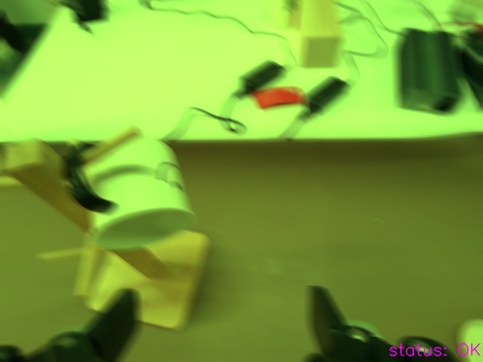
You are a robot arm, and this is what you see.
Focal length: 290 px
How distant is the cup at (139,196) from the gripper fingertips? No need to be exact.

13cm.

